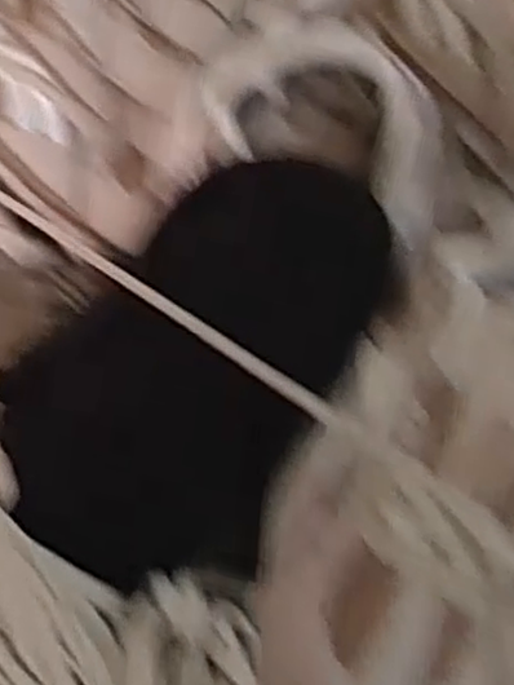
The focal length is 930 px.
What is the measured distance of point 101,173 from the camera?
631mm

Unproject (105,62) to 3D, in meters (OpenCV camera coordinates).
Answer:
(-0.104, -0.193, 0.616)

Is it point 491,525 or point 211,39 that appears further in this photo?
point 211,39

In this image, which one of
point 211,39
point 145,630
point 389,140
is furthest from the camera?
point 211,39

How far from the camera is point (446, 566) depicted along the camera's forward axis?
42.3 centimetres

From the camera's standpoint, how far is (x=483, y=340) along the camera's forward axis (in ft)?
1.424

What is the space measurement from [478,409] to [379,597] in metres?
0.091

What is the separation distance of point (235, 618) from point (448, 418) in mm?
127

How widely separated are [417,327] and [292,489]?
0.094 m

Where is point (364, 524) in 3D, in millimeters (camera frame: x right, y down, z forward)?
(45, 77, 430)

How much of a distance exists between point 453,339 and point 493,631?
0.124m

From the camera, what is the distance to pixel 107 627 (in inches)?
16.36

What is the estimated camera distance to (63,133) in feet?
2.067

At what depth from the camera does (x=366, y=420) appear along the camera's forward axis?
1.440 ft

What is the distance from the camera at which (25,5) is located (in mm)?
615

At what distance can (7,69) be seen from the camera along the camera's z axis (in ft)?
2.055

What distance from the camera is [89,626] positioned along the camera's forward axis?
0.409 meters

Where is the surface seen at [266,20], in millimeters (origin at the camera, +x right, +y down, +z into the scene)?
(8, -224, 628)

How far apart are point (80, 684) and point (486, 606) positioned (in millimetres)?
173

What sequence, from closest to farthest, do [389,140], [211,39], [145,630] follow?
[145,630] → [389,140] → [211,39]

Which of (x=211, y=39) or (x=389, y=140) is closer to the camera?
(x=389, y=140)

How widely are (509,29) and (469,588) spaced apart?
331 mm

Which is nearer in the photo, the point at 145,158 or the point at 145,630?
the point at 145,630
